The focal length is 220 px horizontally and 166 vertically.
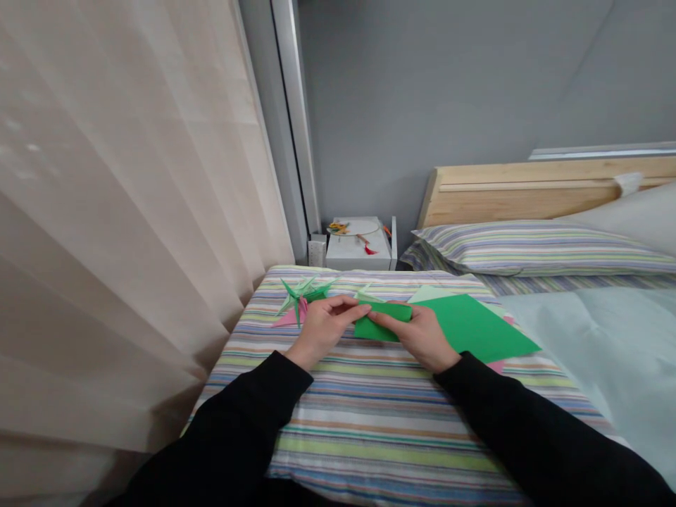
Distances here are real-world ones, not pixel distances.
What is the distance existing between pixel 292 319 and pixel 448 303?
0.299m

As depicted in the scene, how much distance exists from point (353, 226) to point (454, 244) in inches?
16.96

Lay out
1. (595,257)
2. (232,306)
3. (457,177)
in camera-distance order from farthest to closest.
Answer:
(457,177)
(595,257)
(232,306)

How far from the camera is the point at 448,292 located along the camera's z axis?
47.8cm

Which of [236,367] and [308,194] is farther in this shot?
[308,194]

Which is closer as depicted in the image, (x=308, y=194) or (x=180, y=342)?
(x=180, y=342)

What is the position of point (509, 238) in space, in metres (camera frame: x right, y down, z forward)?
(0.602, -0.068, 0.853)

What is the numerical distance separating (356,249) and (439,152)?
83.2 cm

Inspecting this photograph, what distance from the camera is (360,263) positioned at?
32.25 inches

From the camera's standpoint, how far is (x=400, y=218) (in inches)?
50.94

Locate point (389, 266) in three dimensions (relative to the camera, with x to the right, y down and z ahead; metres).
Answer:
(0.183, 0.064, 0.832)

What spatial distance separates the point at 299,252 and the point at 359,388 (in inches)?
27.39

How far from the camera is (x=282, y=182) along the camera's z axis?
2.316 feet

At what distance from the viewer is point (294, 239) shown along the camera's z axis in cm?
86.8

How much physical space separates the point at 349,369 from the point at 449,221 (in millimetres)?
1039

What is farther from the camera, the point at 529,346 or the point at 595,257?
the point at 595,257

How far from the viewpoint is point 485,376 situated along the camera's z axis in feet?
0.922

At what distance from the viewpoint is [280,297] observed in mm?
473

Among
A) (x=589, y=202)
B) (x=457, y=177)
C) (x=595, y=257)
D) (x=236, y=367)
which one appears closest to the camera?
(x=236, y=367)

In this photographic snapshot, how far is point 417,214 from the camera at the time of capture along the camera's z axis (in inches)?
50.01

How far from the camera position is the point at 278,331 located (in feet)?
1.293

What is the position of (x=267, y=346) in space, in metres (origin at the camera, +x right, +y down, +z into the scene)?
(-0.121, 0.210, 0.367)

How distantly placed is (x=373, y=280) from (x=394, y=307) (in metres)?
0.196
